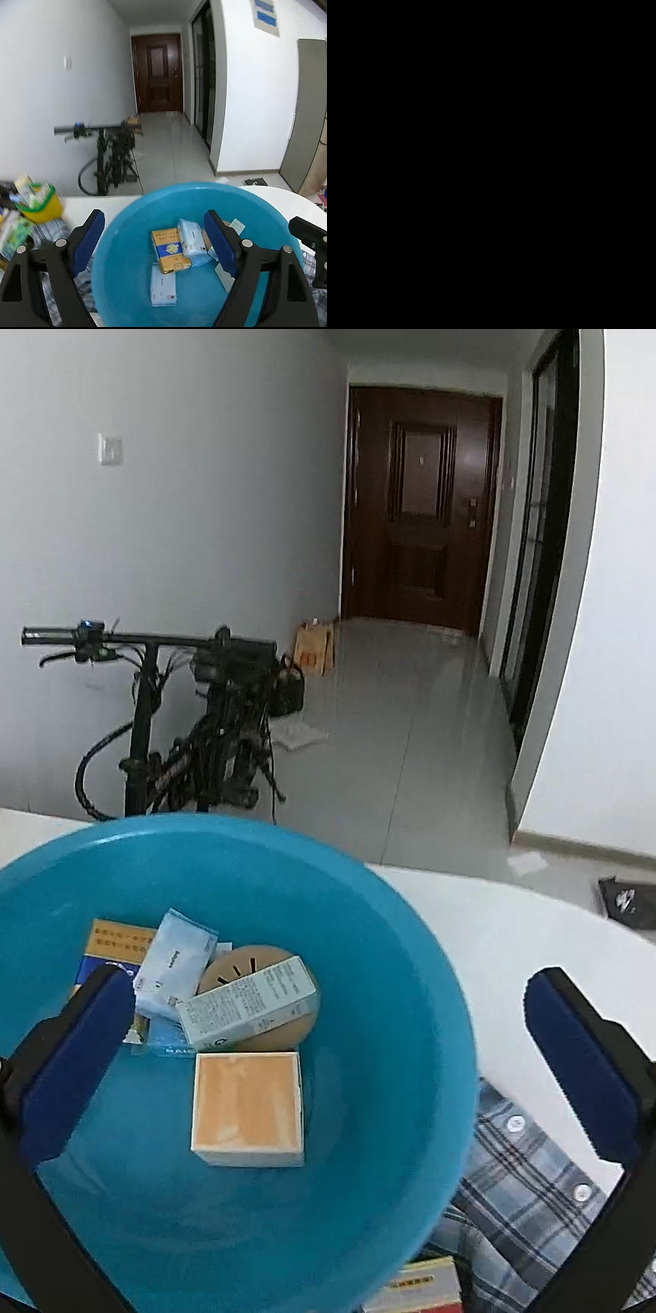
1. Depth comparison between the surface at 238,195 and the surface at 143,120: which is farther?
the surface at 143,120
2. Judging from the image, how far is the surface at 238,195 from the surface at 148,96? (in meters)
3.93 m
3. Quick one: depth of the surface at 41,105? (in meters)
0.64 m
4. depth from camera for the surface at 261,109
(in meters)
1.26 m
